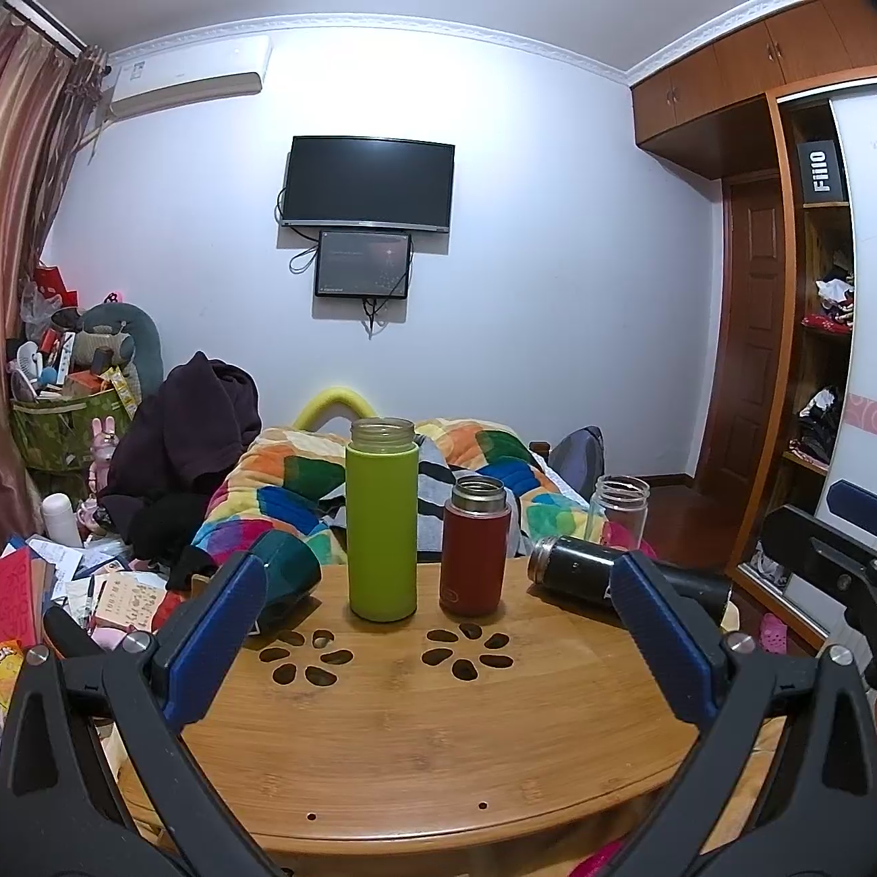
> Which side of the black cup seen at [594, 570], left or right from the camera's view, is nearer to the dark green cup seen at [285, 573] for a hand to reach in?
Left.
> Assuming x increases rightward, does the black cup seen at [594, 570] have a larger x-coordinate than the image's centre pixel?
Yes.
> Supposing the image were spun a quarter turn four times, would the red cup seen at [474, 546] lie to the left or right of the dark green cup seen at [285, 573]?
Right.
